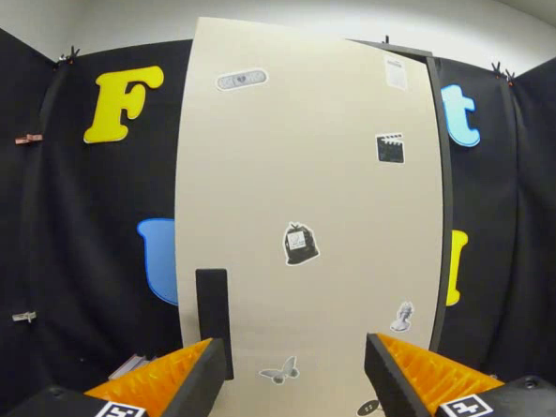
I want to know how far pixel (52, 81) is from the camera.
around 86.5 centimeters
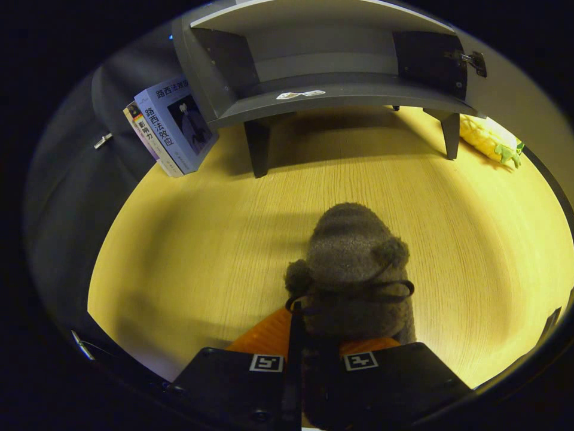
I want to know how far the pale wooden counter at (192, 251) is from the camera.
around 25.2 centimeters
